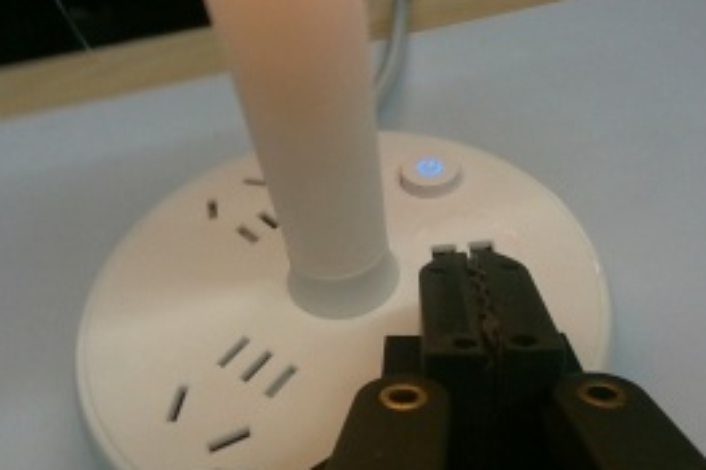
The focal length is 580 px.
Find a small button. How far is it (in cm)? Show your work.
Location: (430, 170)
Edges: (401, 175), (460, 175)
Size in pixels = 460 - 401 = 59 px
Actual size ~ 1.5 cm
Distance = focal length * actual size / size in pixels = 580 * 1.5 / 59 = 14.7 cm
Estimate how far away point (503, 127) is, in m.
0.219
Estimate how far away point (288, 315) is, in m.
0.124
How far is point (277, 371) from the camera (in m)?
0.114
